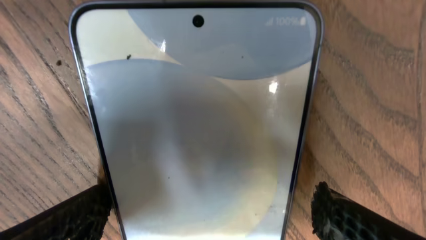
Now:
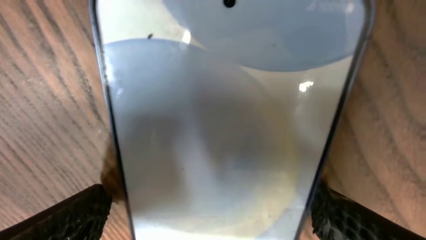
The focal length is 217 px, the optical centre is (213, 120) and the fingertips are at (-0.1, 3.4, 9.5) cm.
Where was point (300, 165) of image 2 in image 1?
[277, 162]
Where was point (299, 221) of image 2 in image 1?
[284, 215]
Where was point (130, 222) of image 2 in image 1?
[121, 229]
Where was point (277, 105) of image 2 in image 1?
[250, 110]
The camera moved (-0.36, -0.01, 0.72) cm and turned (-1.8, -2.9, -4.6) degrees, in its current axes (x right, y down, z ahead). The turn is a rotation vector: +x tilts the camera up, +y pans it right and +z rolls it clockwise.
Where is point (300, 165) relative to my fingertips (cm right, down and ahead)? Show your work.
Match in image 1: (277, 162)
Lens distortion: small
Without the rotation = (277, 162) rotated by (1.8, 2.9, 4.6) degrees = (285, 161)
Disparity in x = 285 - 300 = -15 px
Pixels from centre = 285 - 213 = 72 px
Depth = (focal length × move right - pixels from centre × move ahead) / disparity = (217 × (-0.36) - 72 × 0.72) / (-15) = (-78.12 - 51.84) / (-15) = -129.96 / (-15) = 8.7 cm
Right of the camera = (x - centre x) × depth / focal length = (300 - 213) × 8.7 / 217 = 3.5 cm
Down from the camera = (y - centre y) × depth / focal length = (165 - 120) × 8.7 / 217 = 1.8 cm
Offset = (right, down, depth) - fingertips = (3.5, 1.8, 8.7) - (-0.1, 3.4, 9.5) = (3.6, -1.6, -0.8) cm
Between the fingers? no
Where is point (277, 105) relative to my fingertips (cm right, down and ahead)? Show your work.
Match in image 1: (250, 110)
Lens distortion: small
Without the rotation = (250, 110) rotated by (1.8, 2.9, 4.6) degrees = (262, 107)
Disparity in x = 262 - 277 = -15 px
Pixels from centre = 262 - 213 = 49 px
Depth = (focal length × move right - pixels from centre × move ahead) / disparity = (217 × (-0.36) - 49 × 0.72) / (-15) = (-78.12 - 35.28) / (-15) = -113.4 / (-15) = 7.6 cm
Right of the camera = (x - centre x) × depth / focal length = (277 - 213) × 7.6 / 217 = 2.2 cm
Down from the camera = (y - centre y) × depth / focal length = (105 - 120) × 7.6 / 217 = -0.5 cm
Offset = (right, down, depth) - fingertips = (2.2, -0.5, 7.6) - (-0.1, 3.4, 9.5) = (2.3, -3.9, -1.9) cm
Between the fingers? no
